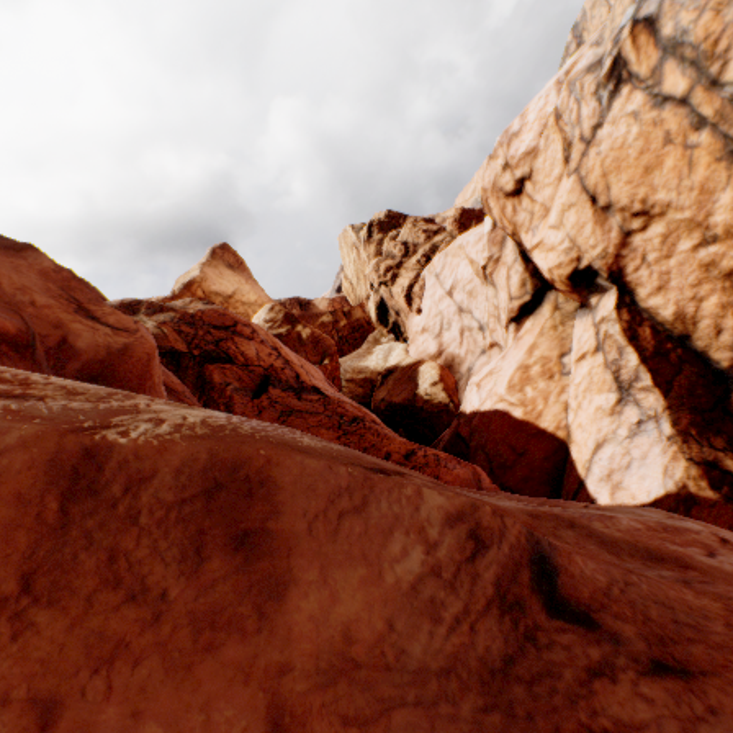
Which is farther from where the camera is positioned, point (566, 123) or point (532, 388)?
point (532, 388)

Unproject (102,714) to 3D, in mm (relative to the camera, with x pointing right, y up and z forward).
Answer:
(-810, -1068, 1510)

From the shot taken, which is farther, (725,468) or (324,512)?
(725,468)

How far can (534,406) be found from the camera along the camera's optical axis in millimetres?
22109

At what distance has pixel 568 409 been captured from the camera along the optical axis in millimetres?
20748

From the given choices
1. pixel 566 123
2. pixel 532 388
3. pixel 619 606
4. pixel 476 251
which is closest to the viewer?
pixel 619 606

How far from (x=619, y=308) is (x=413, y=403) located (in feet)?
82.3

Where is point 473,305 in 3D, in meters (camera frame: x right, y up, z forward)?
(8.14, 4.53, 40.57)

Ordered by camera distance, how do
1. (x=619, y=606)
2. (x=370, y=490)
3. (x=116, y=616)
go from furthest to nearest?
(x=619, y=606), (x=370, y=490), (x=116, y=616)

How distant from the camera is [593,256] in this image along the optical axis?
62.4 ft

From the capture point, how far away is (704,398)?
16646 mm

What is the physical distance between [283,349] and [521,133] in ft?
44.0

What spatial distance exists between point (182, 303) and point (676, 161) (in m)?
19.9

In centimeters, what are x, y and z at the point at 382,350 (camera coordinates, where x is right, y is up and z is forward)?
(146, 132, 5062)

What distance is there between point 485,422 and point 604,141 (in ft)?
38.1

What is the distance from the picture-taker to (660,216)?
674 inches

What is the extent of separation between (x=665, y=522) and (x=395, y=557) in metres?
5.32

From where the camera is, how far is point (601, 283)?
19.1 m

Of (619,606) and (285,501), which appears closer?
(285,501)

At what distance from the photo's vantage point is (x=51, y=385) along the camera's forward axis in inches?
98.0

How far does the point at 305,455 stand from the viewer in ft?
7.46

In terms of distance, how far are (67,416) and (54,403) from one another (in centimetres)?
17

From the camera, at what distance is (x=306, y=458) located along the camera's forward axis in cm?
221
